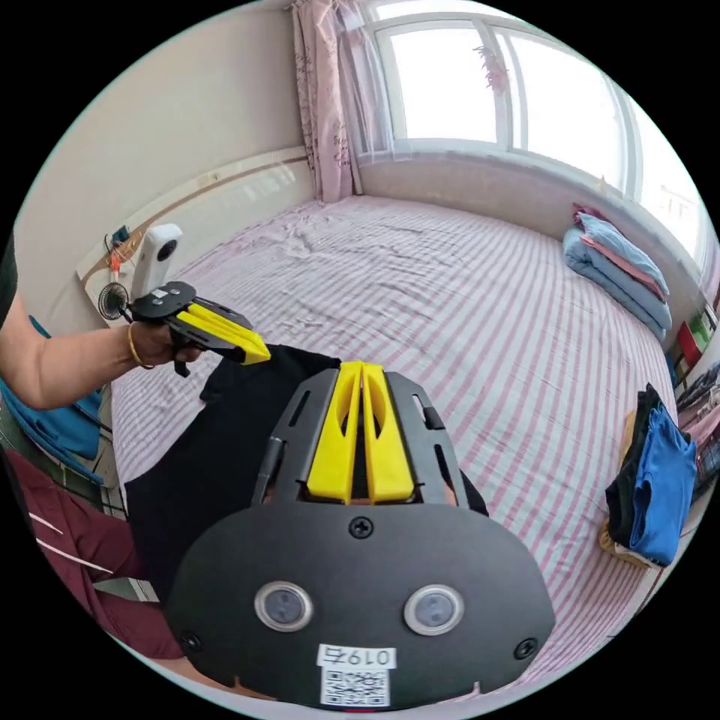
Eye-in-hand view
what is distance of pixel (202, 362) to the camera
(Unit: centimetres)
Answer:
Roughly 57.8 cm from the viewpoint.
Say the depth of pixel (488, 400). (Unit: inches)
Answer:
About 15.5 in from the camera.
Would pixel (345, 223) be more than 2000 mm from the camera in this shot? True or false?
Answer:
False.
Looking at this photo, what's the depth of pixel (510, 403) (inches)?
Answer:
Roughly 14.9 in.
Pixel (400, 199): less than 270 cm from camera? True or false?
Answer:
True.
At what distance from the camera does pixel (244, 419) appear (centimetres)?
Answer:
Somewhere near 44.2 cm.
